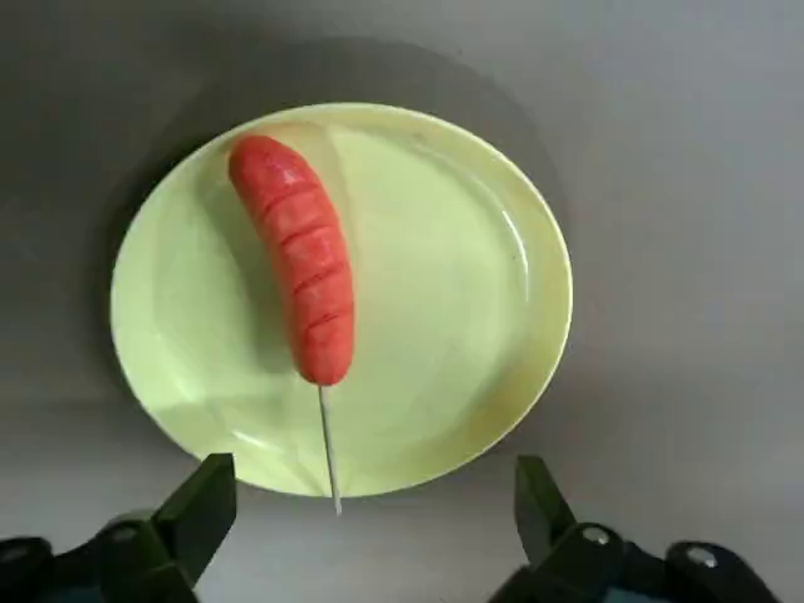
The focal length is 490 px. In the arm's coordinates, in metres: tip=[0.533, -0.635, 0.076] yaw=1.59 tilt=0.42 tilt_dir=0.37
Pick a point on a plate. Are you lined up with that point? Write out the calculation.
Plate: pixel (464, 364)
Where the gripper would land: (361, 334)
Error right in the image ≈ 0.049 m
Error up in the image ≈ -0.021 m
Image right, in the arm's axes = (cos(yaw), sin(yaw)) = (cos(1.59), sin(1.59)) = (-0.019, 1.000)
Image up, in the arm's axes = (-sin(yaw), cos(yaw)) = (-1.000, -0.019)
Move = error right * image right + error up * image up = 0.049 * (-0.019, 1.000) + (-0.021) * (-1.000, -0.019) = (0.020, 0.049) m
Goal = tip + move = (0.533, -0.635) + (0.020, 0.049) = (0.553, -0.586) m
Length of the move = sqrt(0.020^2 + 0.049^2) = 0.053 m
Lined up (within 0.02 m)? 0.053 >= 0.02, so no
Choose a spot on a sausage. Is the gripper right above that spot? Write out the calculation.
Sausage: pixel (302, 259)
Where the gripper would land: (361, 334)
Error right in the image ≈ -0.020 m
Error up in the image ≈ 0.051 m
Image right, in the arm's axes = (cos(yaw), sin(yaw)) = (cos(1.59), sin(1.59)) = (-0.019, 1.000)
Image up, in the arm's axes = (-sin(yaw), cos(yaw)) = (-1.000, -0.019)
Move = error right * image right + error up * image up = -0.020 * (-0.019, 1.000) + 0.051 * (-1.000, -0.019) = (-0.051, -0.021) m
Goal = tip + move = (0.533, -0.635) + (-0.051, -0.021) = (0.482, -0.656) m
Length of the move = sqrt((-0.051)^2 + (-0.021)^2) = 0.055 m
Lined up (within 0.02 m)? 0.055 >= 0.02, so no
